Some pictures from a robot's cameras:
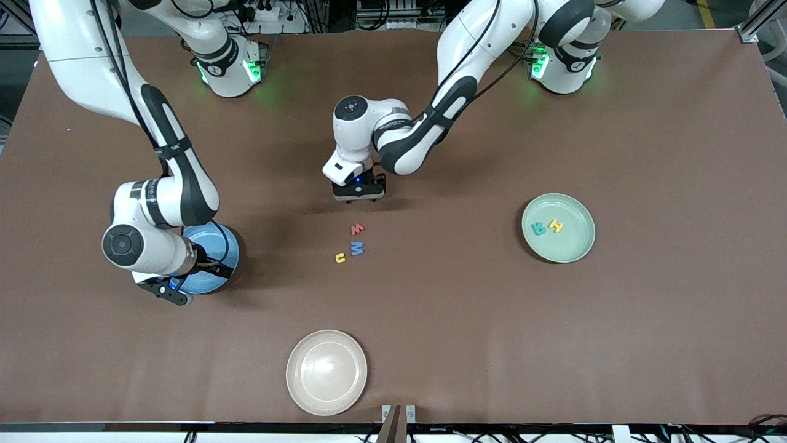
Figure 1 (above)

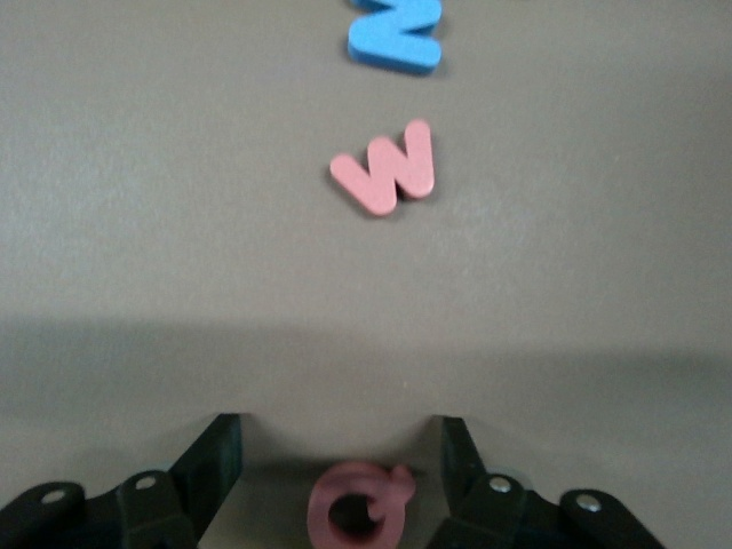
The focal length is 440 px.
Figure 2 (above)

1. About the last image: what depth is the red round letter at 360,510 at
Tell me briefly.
About 140 mm from the camera.
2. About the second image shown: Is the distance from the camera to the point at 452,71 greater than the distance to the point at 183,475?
Yes
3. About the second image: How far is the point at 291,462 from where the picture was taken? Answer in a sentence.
It's roughly 145 mm from the lens.
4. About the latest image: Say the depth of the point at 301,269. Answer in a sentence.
The camera is 147 mm from the point at 301,269.
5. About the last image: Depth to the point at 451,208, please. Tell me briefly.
Close to 150 mm.
